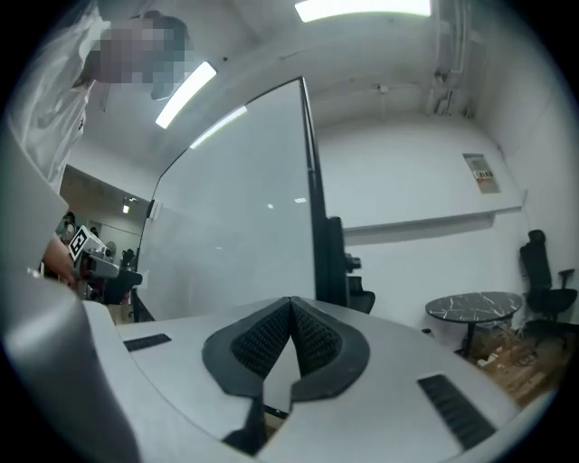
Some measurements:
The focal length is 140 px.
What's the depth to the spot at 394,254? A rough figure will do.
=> Depth: 115 cm.
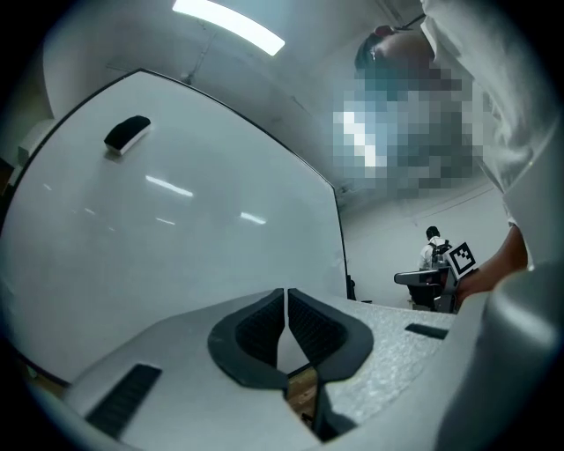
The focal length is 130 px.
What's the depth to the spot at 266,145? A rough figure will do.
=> Depth: 51 cm.
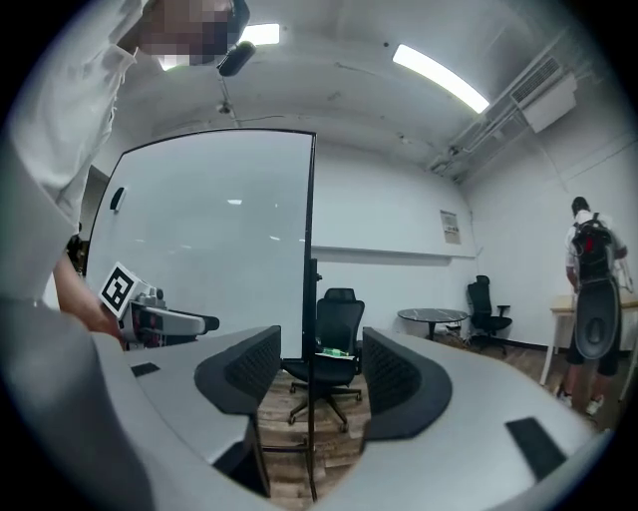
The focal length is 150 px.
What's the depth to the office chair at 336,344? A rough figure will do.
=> Depth: 136 cm.
